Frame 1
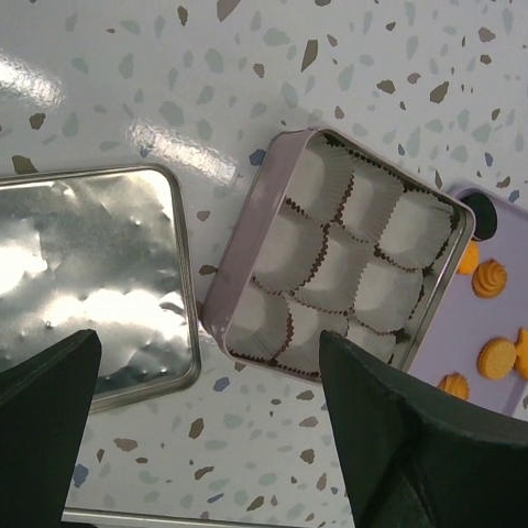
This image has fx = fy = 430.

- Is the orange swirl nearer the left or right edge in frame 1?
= right
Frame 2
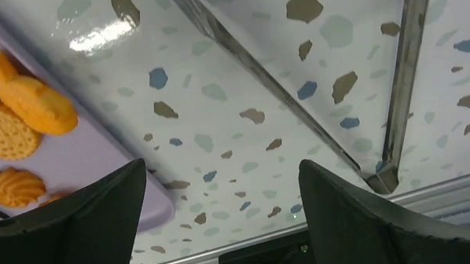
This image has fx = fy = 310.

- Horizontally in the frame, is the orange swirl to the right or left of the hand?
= left
